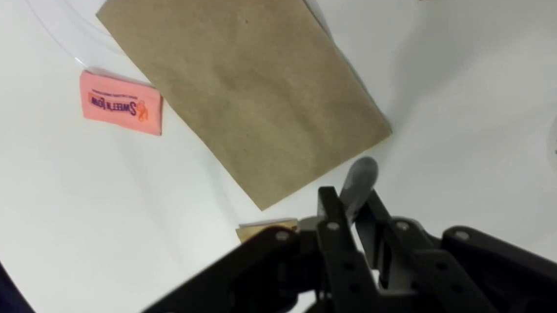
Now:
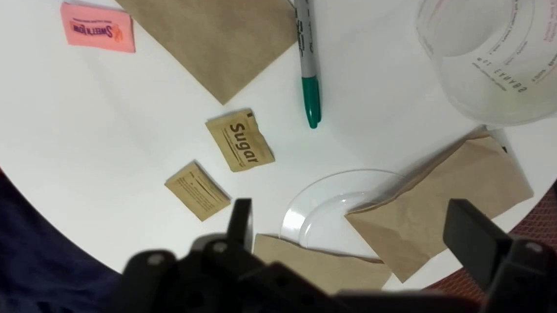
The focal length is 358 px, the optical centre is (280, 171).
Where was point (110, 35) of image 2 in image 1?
[133, 113]
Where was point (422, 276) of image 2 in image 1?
out of view
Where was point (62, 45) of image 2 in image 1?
[76, 116]
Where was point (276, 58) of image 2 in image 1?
[339, 164]
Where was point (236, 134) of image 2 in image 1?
hidden
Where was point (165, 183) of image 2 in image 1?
hidden
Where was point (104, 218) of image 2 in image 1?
out of view
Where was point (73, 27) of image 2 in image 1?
[92, 99]
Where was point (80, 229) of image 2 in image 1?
out of view
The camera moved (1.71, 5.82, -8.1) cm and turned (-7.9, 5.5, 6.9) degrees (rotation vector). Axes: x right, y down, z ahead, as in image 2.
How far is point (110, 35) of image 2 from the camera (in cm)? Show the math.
Same point in image 1: (133, 113)
Lens distortion: small
Without the rotation = (133, 113) rotated by (7.9, -5.5, -6.9) degrees = (76, 79)
Disparity in y = 79 - 35 = 44 px
Pixels from centre = 79 - 171 = -92 px
Depth = (focal length * move down - pixels from centre * move ahead) / disparity = (358 * 5.82 - (-92) * (-8.1)) / 44 = (2083.56 - 745.2) / 44 = 1338.36 / 44 = 30.4 cm
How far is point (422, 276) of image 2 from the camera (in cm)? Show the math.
Same point in image 1: out of view, so can't triangulate
Depth ~ 44.1 cm
